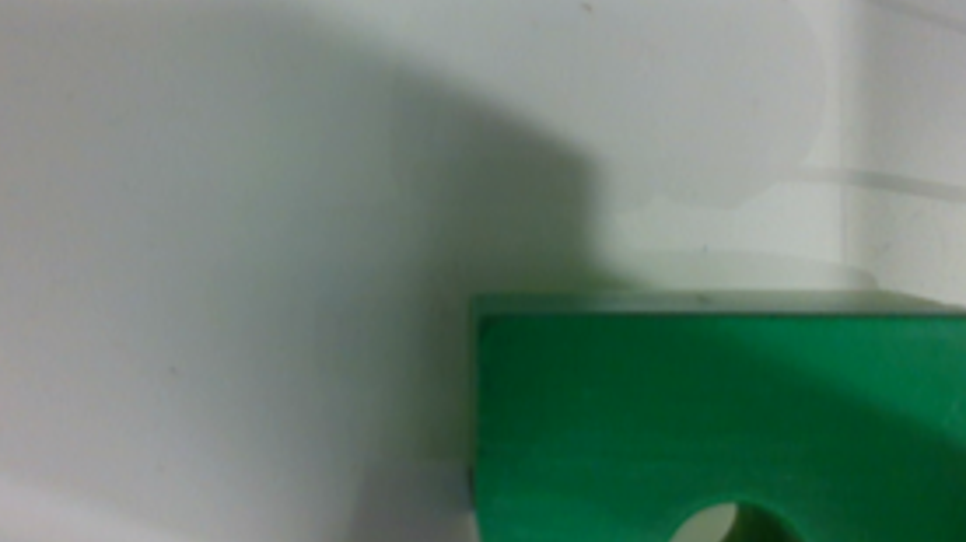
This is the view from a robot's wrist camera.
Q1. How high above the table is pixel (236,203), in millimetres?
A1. roughly 0 mm

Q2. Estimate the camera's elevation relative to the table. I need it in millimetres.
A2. roughly 176 mm

